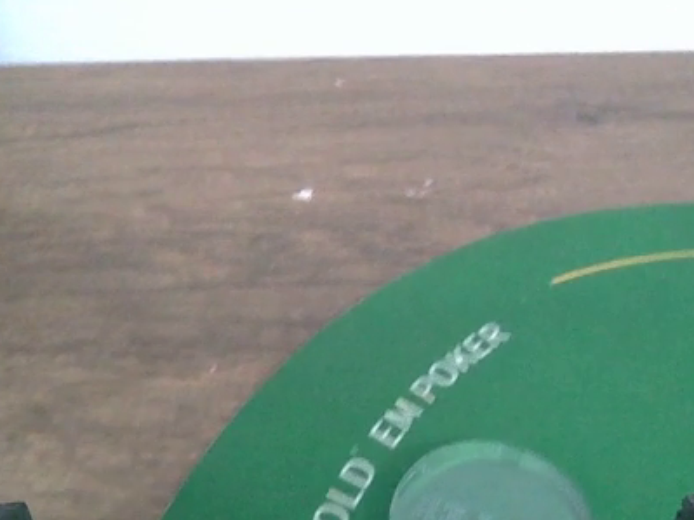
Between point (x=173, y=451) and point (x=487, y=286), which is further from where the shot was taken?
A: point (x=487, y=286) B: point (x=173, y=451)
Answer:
A: point (x=487, y=286)
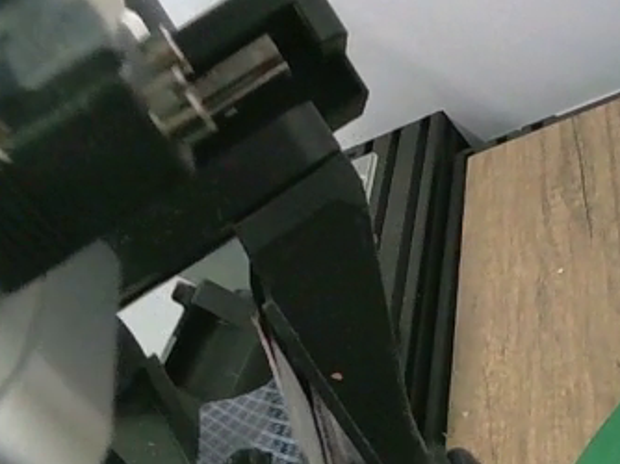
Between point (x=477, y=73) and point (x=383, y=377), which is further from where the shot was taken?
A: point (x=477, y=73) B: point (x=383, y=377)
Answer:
A: point (x=477, y=73)
